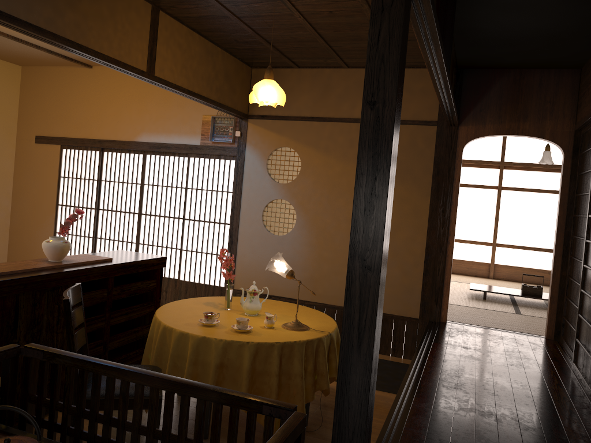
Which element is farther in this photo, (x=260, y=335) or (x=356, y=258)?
(x=260, y=335)

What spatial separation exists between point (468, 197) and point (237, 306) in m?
10.4

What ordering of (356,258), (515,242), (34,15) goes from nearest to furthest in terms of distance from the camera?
(356,258), (34,15), (515,242)

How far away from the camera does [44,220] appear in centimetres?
699

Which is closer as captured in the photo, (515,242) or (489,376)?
(489,376)

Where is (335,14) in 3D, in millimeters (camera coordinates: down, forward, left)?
(-1511, 4023, -311)

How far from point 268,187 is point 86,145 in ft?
8.69

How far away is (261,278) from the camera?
5.91 m

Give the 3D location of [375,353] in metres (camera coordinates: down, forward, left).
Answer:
(0.46, 1.59, -0.25)

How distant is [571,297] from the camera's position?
4606 mm

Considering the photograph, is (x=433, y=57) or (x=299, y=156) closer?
(x=433, y=57)

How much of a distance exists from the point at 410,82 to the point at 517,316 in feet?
9.64

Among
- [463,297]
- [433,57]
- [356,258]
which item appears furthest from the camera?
[463,297]

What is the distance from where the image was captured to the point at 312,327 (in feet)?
11.7

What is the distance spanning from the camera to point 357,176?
157 centimetres

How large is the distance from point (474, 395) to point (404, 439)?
0.91m

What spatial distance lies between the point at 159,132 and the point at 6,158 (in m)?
2.39

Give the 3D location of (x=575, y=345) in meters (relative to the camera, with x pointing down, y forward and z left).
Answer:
(1.07, 3.96, -2.17)

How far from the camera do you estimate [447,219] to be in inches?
205

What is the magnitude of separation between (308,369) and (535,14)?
2913 mm

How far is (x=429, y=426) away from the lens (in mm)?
2718

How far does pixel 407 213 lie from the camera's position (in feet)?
17.6

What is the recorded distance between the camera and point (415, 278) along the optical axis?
17.5 ft
